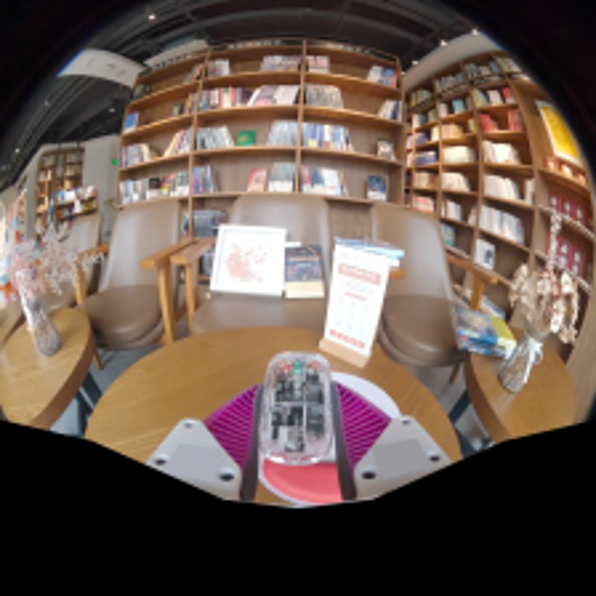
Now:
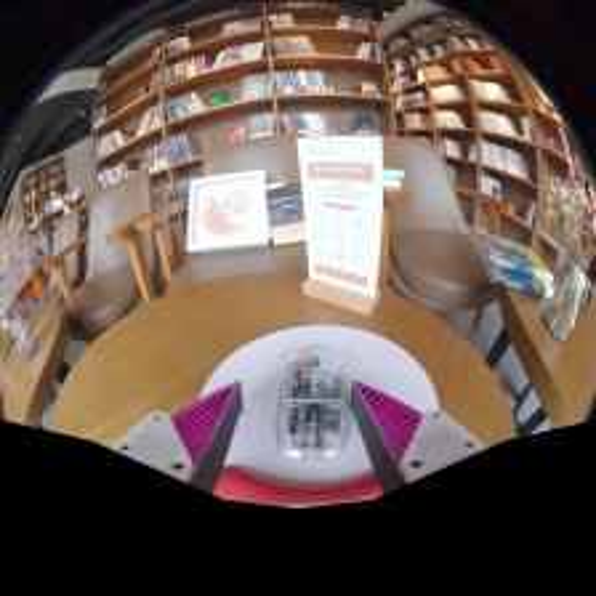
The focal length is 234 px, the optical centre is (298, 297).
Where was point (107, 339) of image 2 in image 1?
[156, 359]
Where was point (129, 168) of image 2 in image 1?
[150, 186]
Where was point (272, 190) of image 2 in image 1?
[290, 248]
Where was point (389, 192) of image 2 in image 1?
[389, 272]
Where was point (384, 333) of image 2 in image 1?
[371, 379]
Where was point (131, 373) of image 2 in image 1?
[188, 390]
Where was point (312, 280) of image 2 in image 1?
[326, 340]
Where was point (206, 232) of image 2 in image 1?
[228, 275]
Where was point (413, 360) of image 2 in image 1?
[389, 398]
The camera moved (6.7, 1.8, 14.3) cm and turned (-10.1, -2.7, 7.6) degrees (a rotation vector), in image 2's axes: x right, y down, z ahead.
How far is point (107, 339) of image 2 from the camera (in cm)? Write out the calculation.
Match in image 1: (156, 359)
Lens distortion: too large to triangulate
Depth ≈ 28.8 cm
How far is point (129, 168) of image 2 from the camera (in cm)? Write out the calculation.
Match in image 1: (150, 186)
Lens distortion: too large to triangulate
Depth ≈ 139.7 cm
